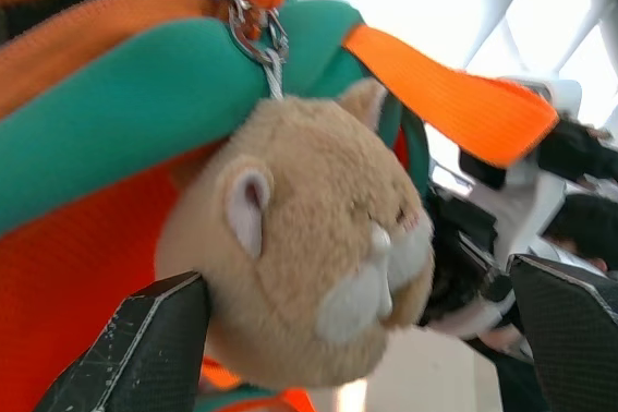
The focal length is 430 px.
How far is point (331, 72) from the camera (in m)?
0.12
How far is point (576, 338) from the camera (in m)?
0.07
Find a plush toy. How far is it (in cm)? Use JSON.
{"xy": [303, 275], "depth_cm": 9.0}
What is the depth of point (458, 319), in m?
0.18
